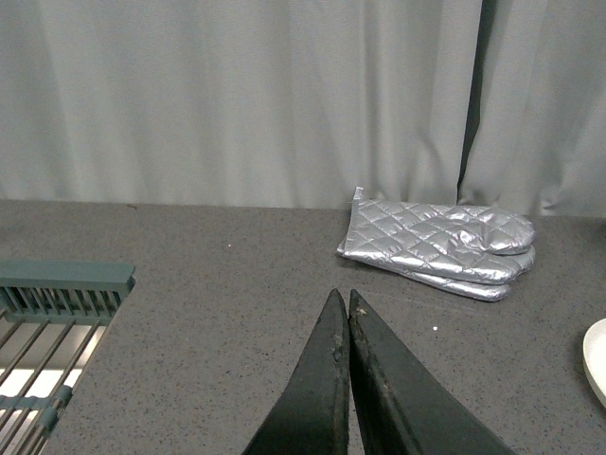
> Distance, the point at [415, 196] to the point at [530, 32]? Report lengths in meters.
0.254 meters
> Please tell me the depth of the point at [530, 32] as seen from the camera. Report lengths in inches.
18.1 inches
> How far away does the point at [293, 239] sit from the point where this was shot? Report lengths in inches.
22.5 inches
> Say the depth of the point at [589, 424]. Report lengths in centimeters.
34.0 centimeters
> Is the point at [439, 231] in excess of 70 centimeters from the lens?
no
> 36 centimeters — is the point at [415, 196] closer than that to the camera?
no
